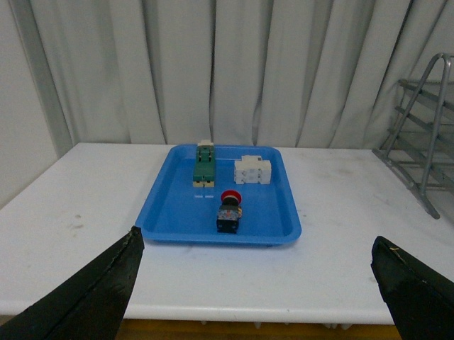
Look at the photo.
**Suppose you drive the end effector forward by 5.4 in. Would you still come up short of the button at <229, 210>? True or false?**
True.

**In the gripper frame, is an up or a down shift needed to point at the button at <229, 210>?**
Down.

